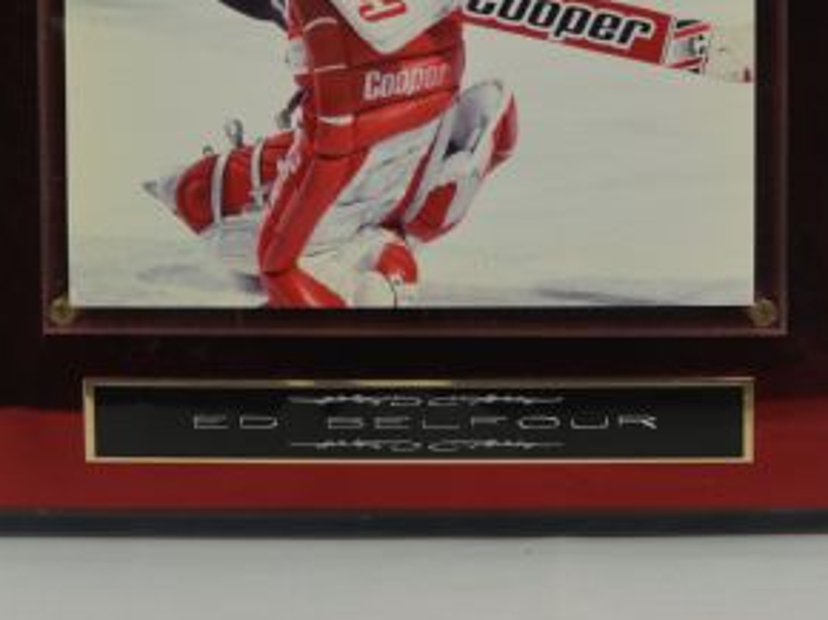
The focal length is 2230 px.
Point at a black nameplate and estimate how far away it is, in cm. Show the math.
Location: (418, 421)
Endpoints: (87, 421), (749, 421)
Apparent size = 749 − 87 = 662 px
Physical size ≈ 19.4 cm
Distance = focal length × physical size ÷ apparent size = 2230 × 19.4 ÷ 662 = 65.4 cm
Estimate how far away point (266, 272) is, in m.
0.65
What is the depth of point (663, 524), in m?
0.66
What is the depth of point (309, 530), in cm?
65.9
